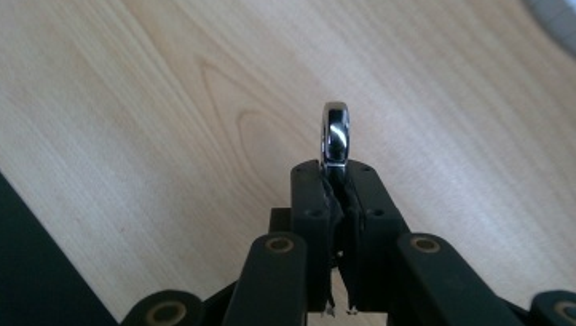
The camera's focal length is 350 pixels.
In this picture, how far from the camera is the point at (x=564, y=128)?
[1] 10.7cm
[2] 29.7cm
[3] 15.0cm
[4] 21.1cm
[3]

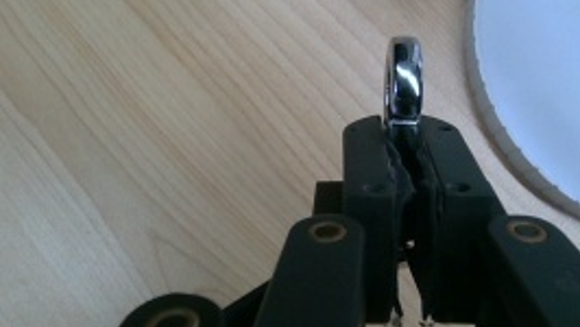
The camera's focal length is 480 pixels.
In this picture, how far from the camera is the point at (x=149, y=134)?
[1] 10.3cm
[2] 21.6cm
[2]

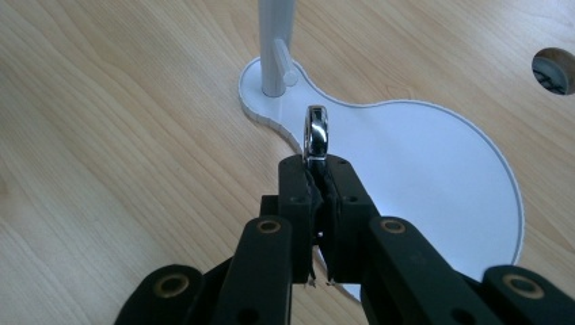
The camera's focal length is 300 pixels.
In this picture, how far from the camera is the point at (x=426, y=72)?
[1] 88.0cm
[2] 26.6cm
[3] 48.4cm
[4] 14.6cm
[2]

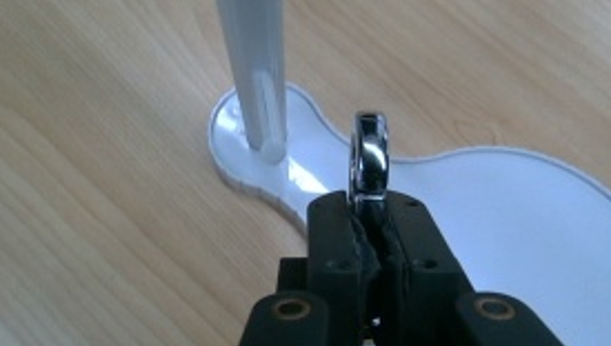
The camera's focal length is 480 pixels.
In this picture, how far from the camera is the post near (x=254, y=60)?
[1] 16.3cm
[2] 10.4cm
[1]

